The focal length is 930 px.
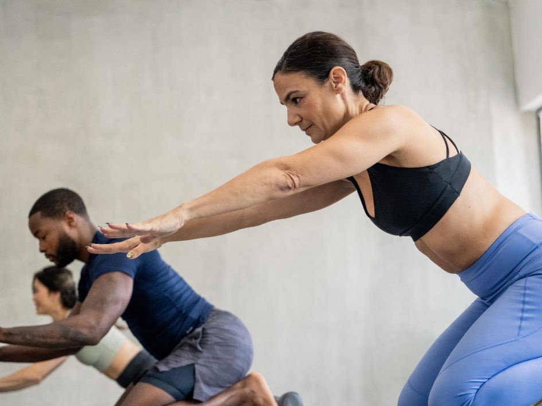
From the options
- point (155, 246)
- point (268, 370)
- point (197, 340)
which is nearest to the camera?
point (155, 246)

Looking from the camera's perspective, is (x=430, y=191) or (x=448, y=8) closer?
(x=430, y=191)

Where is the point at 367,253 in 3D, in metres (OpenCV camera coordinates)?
(0.54, 0.28, 5.15)

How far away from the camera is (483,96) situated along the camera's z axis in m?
5.43

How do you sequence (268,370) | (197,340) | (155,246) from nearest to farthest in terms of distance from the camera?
(155,246)
(197,340)
(268,370)

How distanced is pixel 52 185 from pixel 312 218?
4.62 feet

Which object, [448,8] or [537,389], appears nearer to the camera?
[537,389]

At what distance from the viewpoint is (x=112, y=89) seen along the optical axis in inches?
203

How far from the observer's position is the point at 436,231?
6.49ft

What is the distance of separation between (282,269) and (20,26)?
1.95m

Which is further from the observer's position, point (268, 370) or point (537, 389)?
point (268, 370)

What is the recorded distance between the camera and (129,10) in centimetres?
524

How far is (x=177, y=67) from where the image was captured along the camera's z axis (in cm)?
523

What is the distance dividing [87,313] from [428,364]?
944 millimetres

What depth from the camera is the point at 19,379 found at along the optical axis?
429 cm

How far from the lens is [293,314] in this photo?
5.03 metres

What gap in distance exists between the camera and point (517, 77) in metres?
5.51

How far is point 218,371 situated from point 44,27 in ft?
9.86

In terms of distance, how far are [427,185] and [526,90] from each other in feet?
12.2

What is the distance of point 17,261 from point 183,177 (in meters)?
0.96

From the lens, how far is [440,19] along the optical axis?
216 inches

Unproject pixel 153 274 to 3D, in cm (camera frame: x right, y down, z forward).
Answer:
(-34, 21, 273)

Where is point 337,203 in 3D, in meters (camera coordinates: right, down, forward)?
(0.37, 0.00, 5.20)
